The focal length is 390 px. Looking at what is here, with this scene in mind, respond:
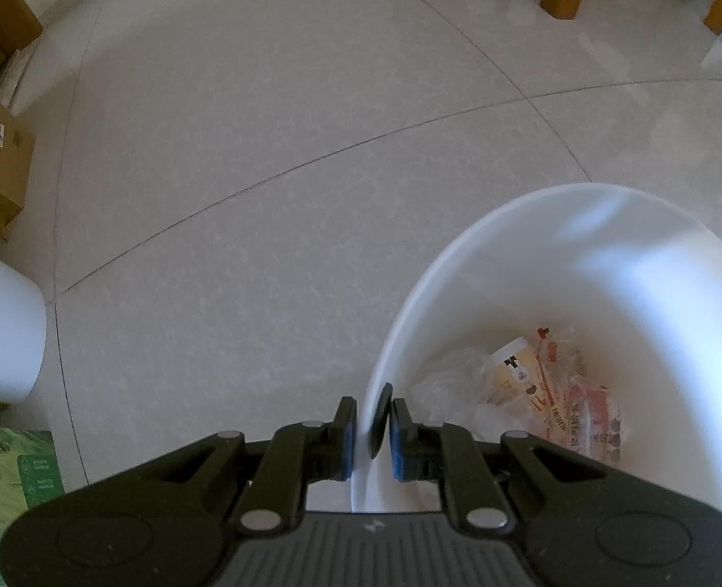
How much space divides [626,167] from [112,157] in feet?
2.461

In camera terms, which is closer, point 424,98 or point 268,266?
point 268,266

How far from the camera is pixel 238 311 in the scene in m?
0.385

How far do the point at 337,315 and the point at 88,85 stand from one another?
744mm

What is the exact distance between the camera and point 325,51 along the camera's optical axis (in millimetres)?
511

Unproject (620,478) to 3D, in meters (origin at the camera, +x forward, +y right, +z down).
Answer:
(0.062, 0.056, 0.039)

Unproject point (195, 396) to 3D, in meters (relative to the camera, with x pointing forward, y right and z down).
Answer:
(0.359, -0.171, 0.102)

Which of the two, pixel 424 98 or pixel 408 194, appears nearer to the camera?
pixel 408 194

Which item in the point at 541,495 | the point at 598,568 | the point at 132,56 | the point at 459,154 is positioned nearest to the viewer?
the point at 598,568

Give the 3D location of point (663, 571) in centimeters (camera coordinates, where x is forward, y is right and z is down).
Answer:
(3.4, 4.8, 4.3)

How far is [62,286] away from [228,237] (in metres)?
0.268

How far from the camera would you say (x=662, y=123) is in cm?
44.9

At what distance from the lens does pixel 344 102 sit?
469 millimetres

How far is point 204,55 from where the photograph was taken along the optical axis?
1.769ft

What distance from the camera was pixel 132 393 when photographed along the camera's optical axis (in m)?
0.364

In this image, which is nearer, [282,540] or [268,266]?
[282,540]

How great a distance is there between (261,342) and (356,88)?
0.358 metres

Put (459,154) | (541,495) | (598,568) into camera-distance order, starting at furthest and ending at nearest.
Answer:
(459,154)
(541,495)
(598,568)

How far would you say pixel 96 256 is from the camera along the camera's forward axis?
1.392 ft

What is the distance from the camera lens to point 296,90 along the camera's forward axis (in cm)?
48.4

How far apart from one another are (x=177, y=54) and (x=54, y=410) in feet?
2.032

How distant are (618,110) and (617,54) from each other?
0.196 metres

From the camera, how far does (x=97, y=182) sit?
467 millimetres
